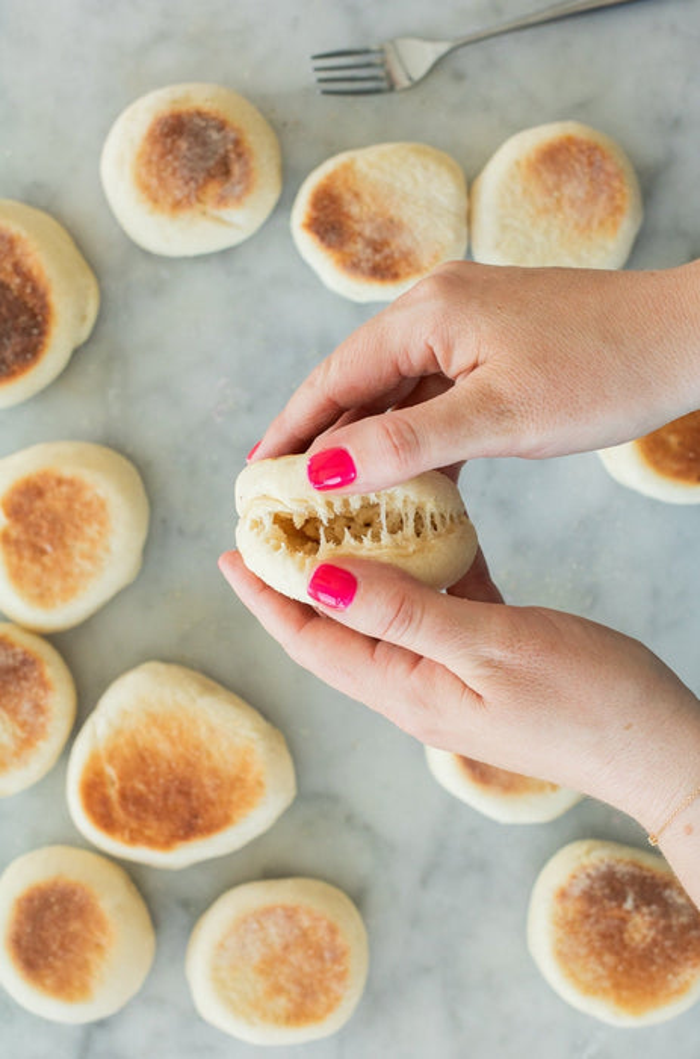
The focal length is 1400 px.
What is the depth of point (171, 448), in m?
0.650
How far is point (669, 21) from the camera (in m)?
0.643
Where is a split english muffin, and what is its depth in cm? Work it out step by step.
Pixel: (348, 525)
Edges: (239, 519), (475, 534)
Size in pixels = sqrt((475 - 239)**2 + (534 - 519)**2) = 236 px
Actual size ~ 8.2 cm
Depth = focal length * actual size / size in pixels = 1400 * 8.2 / 236 = 48.6 cm
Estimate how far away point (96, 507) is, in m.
0.622
